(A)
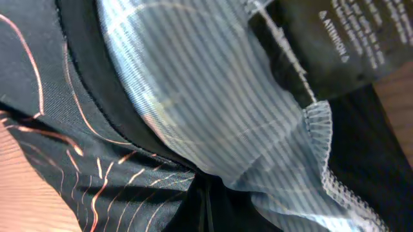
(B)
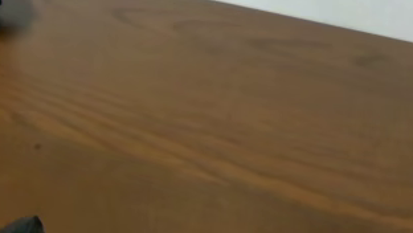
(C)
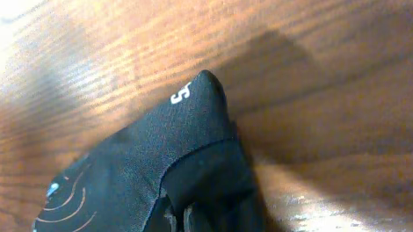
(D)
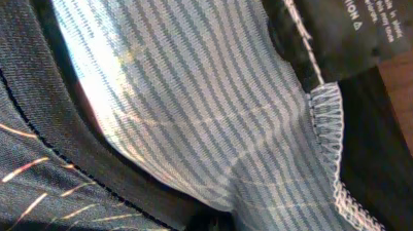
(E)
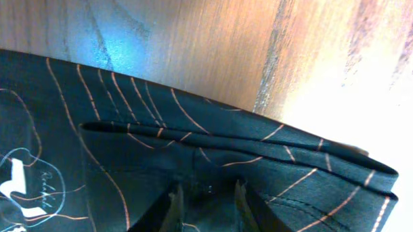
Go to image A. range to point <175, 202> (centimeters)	11
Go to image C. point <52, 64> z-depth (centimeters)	25
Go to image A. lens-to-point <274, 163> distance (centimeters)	8
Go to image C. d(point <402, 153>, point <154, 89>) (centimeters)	13
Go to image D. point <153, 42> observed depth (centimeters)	7
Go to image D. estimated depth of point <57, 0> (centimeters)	7
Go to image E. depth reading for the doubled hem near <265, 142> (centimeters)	9
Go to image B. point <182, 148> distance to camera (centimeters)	37
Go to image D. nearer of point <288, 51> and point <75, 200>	point <288, 51>
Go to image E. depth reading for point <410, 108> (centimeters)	8
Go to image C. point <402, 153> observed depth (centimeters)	12
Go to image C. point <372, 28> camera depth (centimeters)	13
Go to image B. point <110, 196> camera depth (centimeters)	33
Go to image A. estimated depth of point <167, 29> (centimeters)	7
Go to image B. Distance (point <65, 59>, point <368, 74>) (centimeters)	34
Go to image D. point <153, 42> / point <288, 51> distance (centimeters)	3
